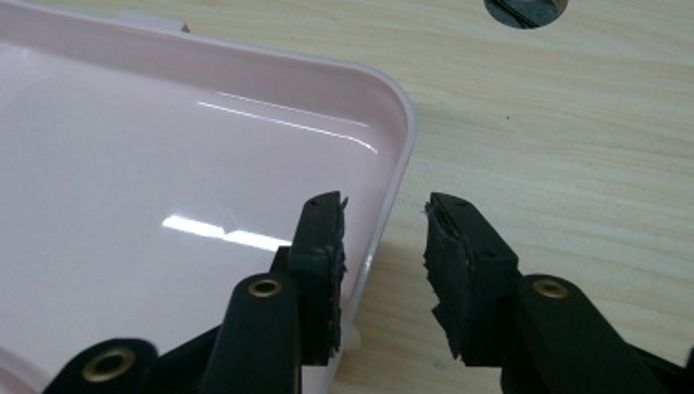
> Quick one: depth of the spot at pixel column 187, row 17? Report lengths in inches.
approximately 11.2 inches
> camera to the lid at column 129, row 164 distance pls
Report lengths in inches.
approximately 7.9 inches
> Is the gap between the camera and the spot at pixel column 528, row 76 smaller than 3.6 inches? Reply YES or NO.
NO
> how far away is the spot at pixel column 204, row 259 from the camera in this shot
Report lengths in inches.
approximately 7.2 inches
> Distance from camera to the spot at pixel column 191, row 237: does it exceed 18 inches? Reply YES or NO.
NO
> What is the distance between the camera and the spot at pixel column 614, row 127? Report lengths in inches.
approximately 8.3 inches
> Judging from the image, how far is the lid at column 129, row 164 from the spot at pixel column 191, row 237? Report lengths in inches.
approximately 2.1 inches
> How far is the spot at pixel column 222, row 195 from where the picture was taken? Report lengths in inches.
approximately 7.5 inches
